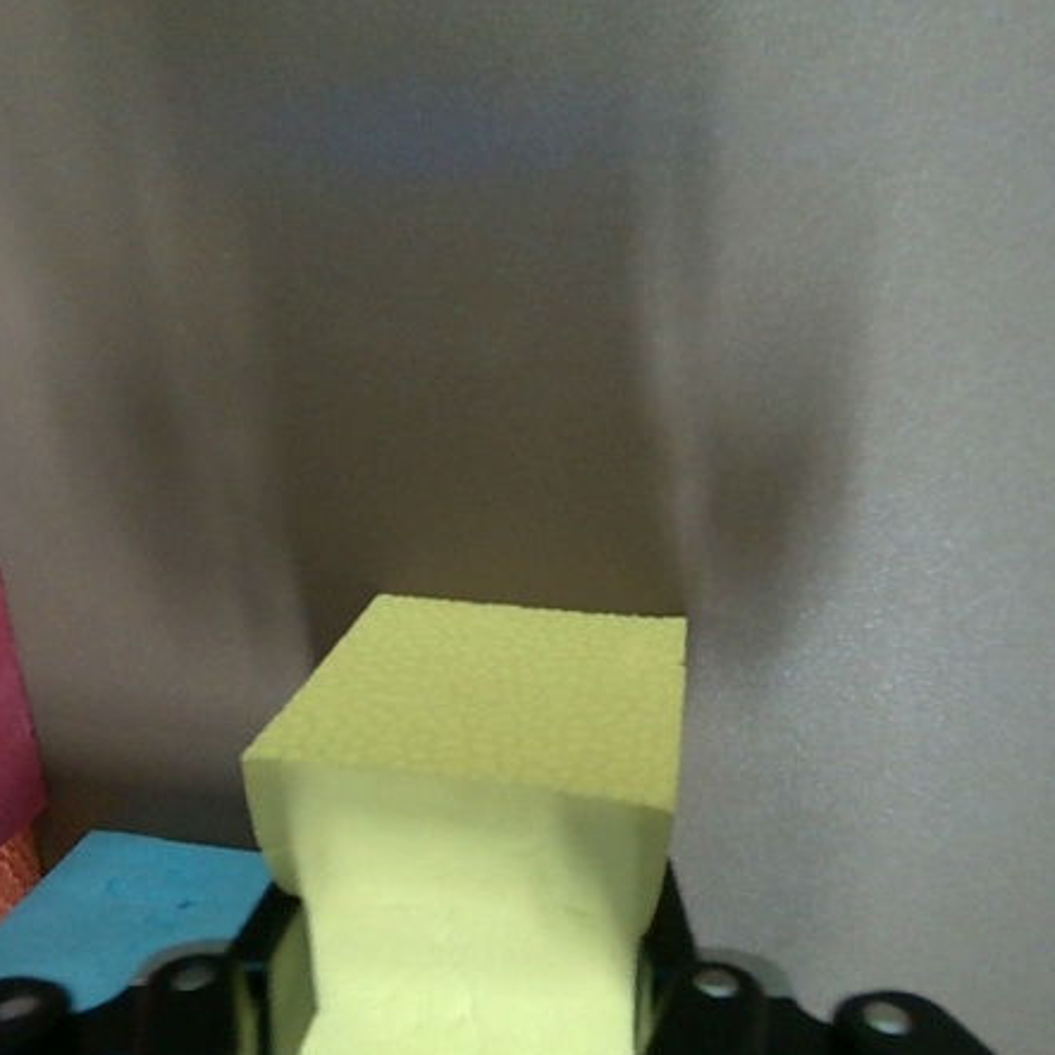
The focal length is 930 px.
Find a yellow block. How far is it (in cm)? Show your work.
Location: (464, 786)
Opposite edges: (266, 850), (661, 881)
Span in pixels = sqrt((661 - 266)**2 + (881 - 850)**2) = 396 px
Real span ~ 5.6 cm
Depth = focal length * real span / span in pixels = 930 * 5.6 / 396 = 13.2 cm
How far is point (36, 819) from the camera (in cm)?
21.6
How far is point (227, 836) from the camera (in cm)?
20.9
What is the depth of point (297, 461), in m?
0.173
